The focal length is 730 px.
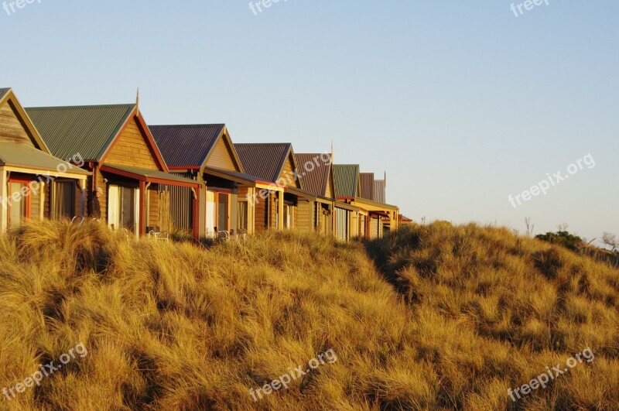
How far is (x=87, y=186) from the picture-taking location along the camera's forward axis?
19312mm

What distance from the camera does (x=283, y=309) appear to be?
11.4 metres

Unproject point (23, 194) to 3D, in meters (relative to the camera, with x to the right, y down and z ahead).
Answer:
(-6.87, -0.26, 17.47)

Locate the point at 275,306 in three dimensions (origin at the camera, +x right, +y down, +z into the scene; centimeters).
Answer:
(-53, 158, 1142)

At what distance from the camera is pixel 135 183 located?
21.2 metres

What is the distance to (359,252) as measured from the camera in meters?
17.0

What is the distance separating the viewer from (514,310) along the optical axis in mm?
13789

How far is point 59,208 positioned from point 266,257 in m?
7.47

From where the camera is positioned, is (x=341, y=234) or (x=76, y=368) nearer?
(x=76, y=368)

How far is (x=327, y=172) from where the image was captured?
36.2 m

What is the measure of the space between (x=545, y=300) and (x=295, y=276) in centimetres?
498

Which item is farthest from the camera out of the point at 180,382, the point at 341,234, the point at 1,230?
the point at 341,234

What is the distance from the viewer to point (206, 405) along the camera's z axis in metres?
8.57

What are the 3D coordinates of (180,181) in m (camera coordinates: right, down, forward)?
(-3.56, -0.66, 20.08)

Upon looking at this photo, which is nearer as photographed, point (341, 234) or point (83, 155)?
point (83, 155)

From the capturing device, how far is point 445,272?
51.8 ft

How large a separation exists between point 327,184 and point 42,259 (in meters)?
24.8

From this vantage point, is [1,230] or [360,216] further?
[360,216]

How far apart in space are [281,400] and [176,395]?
1.25 metres

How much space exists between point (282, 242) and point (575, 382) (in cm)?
790

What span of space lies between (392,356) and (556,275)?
7702mm

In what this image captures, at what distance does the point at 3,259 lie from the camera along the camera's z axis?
11906 mm

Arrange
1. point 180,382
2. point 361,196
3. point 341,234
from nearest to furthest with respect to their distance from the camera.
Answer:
point 180,382, point 341,234, point 361,196
